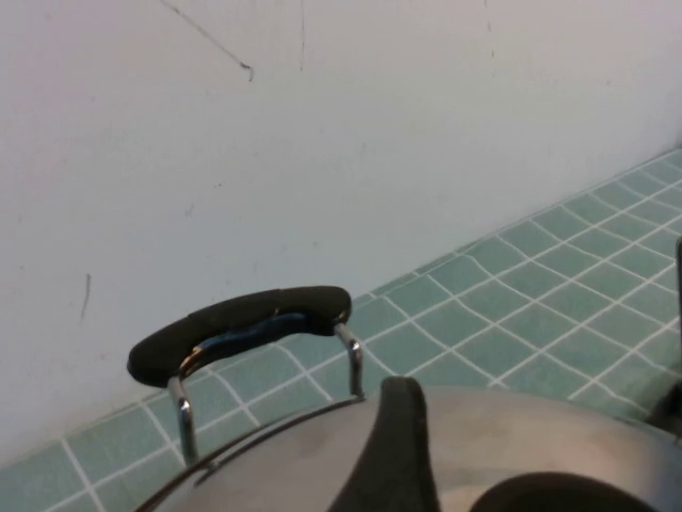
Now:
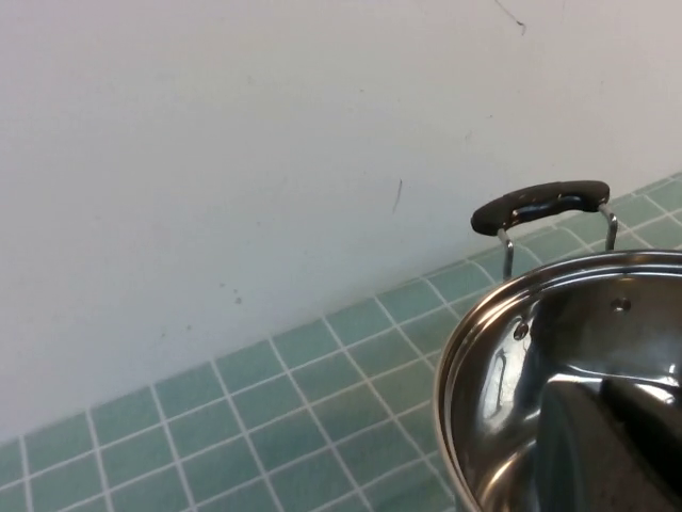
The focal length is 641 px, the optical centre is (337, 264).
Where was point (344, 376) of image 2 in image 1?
out of view
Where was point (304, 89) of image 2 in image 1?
out of view
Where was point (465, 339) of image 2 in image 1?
out of view
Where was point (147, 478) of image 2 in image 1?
out of view
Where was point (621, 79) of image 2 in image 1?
[385, 143]
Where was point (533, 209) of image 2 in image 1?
[231, 338]
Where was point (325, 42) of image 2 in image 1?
out of view
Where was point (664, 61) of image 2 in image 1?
[432, 123]
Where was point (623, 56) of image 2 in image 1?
[384, 115]
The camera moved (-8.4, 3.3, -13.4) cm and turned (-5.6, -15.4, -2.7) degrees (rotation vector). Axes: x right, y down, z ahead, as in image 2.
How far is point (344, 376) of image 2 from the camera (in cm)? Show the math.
Same point in image 1: out of view, so can't triangulate
Depth by eye: about 52.6 cm
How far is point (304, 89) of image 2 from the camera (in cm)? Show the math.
Same point in image 1: out of view, so can't triangulate
Depth by eye: about 45.5 cm
